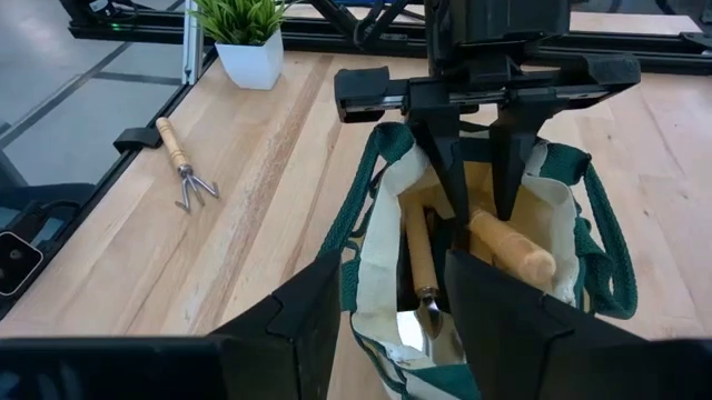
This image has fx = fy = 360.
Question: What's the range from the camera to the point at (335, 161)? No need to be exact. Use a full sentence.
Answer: The distance from the camera to the point at (335, 161) is 41 cm.

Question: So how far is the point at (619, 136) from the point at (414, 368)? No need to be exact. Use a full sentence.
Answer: The segment joining the point at (619, 136) and the point at (414, 368) has a length of 42 cm.

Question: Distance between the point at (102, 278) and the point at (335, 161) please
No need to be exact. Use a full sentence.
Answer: A string stretched from the point at (102, 278) to the point at (335, 161) would measure 25 cm.

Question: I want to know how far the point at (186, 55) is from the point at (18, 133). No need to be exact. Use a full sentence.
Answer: Taking depth into account, the point at (186, 55) and the point at (18, 133) are 183 cm apart.

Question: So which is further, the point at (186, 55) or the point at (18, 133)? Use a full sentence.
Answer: In terms of distance to the camera, between the point at (186, 55) and the point at (18, 133) the larger belongs to the point at (18, 133).

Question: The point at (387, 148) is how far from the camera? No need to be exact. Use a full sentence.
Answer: Along the camera's viewing axis, the point at (387, 148) is 21 cm out.

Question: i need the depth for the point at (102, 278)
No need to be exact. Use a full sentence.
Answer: From the lens, the point at (102, 278) is about 32 cm away.

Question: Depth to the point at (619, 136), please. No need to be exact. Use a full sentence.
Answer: The estimated depth of the point at (619, 136) from the camera is 42 cm.

